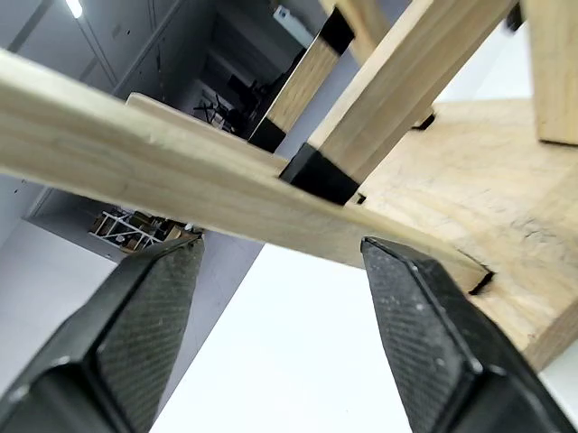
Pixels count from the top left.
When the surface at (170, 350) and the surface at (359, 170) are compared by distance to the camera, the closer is the surface at (170, 350).
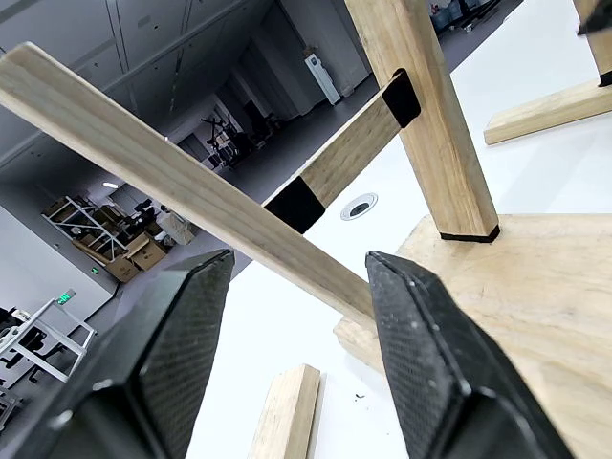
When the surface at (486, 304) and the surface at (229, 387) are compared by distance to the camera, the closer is the surface at (486, 304).
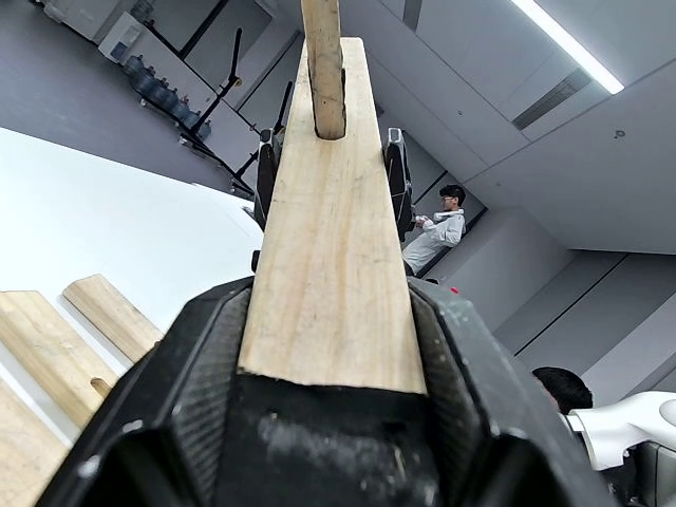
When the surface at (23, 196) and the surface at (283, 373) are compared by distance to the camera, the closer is the surface at (283, 373).
